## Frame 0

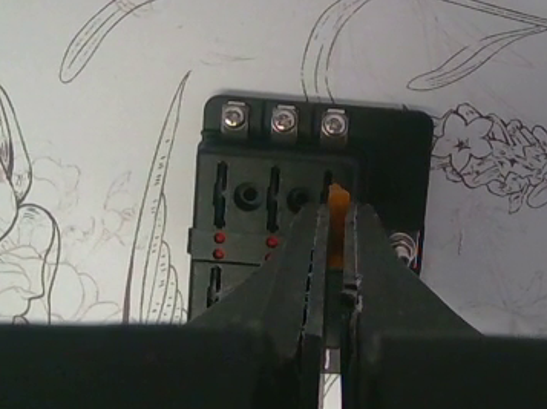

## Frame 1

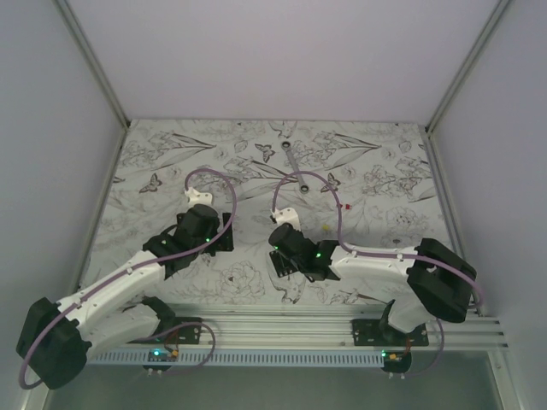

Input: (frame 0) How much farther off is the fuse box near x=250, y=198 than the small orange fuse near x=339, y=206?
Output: ~0.034 meters.
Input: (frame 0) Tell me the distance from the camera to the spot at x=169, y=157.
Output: ~0.195 meters.
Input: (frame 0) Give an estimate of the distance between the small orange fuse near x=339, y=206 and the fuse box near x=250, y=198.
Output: ~0.040 meters.
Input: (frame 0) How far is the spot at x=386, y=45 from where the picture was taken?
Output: ~0.181 meters.
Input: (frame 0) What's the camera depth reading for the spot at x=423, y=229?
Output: ~0.183 meters.
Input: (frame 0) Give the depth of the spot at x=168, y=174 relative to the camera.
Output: ~0.195 meters.
